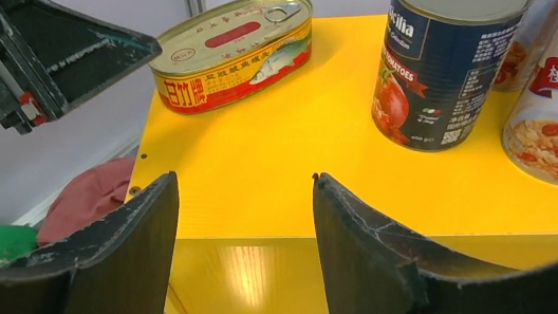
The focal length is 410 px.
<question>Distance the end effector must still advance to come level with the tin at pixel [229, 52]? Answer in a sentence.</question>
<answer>The gripper's remaining advance to be level with the tin at pixel [229, 52] is 17.1 cm.</answer>
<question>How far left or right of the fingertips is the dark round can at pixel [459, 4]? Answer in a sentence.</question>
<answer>The side-to-side move that centers the gripper on the dark round can at pixel [459, 4] is 11.5 cm to the right.</answer>
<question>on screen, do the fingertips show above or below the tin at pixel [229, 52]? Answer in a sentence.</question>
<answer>In the image, the fingertips are below the tin at pixel [229, 52].</answer>
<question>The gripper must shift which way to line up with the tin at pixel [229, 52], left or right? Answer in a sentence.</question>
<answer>In this image, the tin at pixel [229, 52] sits on the gripper's left.</answer>
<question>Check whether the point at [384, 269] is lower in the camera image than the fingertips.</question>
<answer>Yes.</answer>
